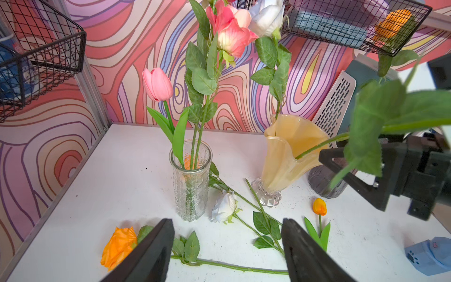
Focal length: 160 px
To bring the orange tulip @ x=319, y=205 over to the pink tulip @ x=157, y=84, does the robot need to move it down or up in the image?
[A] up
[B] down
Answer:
[A]
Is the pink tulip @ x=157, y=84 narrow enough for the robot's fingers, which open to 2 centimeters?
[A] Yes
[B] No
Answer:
[B]
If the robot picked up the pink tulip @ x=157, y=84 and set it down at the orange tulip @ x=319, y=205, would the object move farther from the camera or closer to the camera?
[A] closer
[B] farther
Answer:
[B]
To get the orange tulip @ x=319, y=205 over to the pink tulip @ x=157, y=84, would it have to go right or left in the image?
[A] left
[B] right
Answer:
[A]
